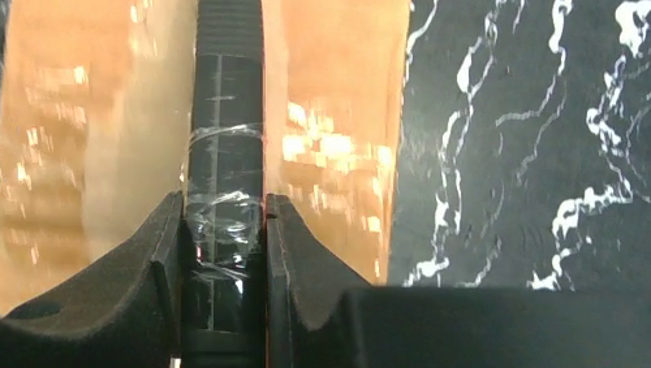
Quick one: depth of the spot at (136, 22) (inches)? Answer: 6.7 in
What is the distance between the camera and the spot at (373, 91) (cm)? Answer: 18.2 cm
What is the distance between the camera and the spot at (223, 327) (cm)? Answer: 11.3 cm
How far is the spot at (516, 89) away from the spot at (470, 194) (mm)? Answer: 83 mm
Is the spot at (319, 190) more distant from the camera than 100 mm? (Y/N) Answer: Y
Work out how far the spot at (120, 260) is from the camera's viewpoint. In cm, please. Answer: 9.6 cm
